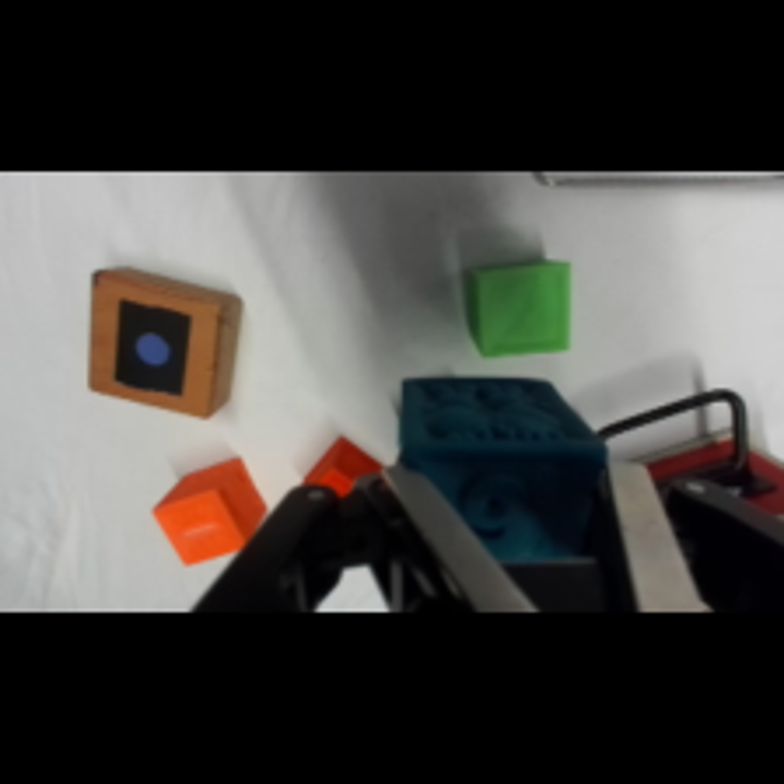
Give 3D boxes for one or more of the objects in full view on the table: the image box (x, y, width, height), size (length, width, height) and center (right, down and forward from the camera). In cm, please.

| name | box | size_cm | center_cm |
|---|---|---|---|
| wooden block | [91, 270, 151, 150] | [8.9, 8.9, 3.8] | [-15.9, -3.7, 31.0] |

